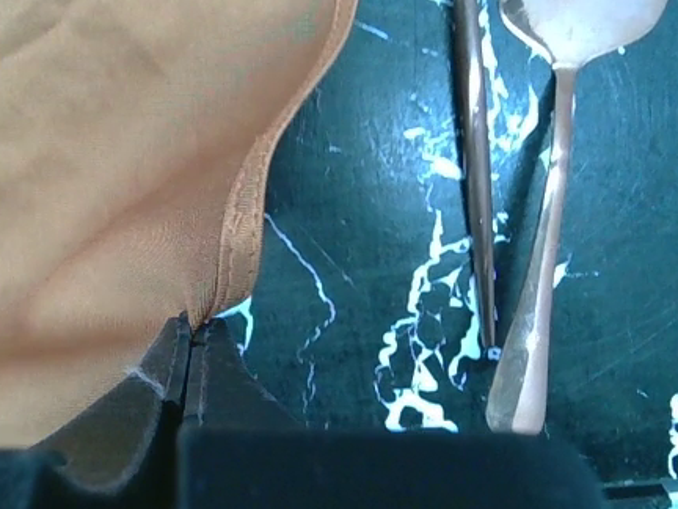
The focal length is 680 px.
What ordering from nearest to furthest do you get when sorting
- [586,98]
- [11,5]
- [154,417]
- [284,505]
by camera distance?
1. [284,505]
2. [154,417]
3. [11,5]
4. [586,98]

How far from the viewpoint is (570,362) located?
0.256 m

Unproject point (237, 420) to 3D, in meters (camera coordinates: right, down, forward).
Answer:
(-0.013, 0.021, 0.086)

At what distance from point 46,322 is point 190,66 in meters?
0.104

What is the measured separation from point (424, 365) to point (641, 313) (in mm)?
74

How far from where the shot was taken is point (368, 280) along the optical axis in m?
0.240

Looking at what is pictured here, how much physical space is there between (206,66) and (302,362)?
4.37 inches

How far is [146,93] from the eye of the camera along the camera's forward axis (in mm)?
207

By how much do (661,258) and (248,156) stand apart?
0.460 feet

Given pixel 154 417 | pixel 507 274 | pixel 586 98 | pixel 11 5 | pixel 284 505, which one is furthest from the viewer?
pixel 507 274

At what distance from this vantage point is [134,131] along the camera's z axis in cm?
21.0

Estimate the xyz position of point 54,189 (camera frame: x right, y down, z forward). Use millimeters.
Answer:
(-95, -22, 215)

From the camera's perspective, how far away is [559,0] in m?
0.209

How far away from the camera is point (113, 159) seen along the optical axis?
0.213 metres

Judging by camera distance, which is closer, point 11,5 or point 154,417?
point 154,417

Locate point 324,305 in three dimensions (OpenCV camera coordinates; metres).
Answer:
(-0.006, 0.018, 0.243)

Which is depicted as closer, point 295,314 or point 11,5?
point 11,5

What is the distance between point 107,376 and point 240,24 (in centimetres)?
13.0

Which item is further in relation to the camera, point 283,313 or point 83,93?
point 283,313

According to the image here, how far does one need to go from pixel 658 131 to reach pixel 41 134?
0.194 m

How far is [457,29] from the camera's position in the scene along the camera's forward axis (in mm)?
210

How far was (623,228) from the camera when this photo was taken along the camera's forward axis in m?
0.238

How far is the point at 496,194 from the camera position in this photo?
231mm
